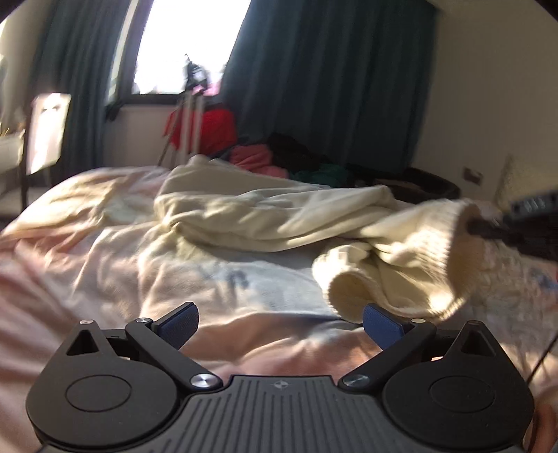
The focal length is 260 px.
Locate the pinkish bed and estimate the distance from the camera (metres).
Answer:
(105, 264), 0.283 metres

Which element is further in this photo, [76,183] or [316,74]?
[316,74]

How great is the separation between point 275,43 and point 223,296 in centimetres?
176.7

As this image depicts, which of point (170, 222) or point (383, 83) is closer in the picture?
point (170, 222)

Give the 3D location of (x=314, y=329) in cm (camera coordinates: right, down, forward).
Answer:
(3.5, 9.0, 26.5)

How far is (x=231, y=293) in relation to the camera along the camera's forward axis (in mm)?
300

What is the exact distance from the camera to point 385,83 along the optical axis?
5.469ft

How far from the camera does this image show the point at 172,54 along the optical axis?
1.35 meters

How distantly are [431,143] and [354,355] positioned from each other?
7.153ft

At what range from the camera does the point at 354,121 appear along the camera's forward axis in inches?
68.42

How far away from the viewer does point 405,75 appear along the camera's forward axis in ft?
5.44

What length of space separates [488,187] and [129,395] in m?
1.95

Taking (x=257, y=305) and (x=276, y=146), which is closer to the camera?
(x=257, y=305)

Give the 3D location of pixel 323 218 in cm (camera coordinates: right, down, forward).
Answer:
(6.3, -3.8, 38.3)

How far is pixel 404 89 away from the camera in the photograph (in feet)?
5.63

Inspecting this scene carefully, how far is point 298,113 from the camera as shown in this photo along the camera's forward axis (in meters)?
1.66

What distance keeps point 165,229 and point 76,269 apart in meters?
0.18

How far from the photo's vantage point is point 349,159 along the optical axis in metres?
1.91
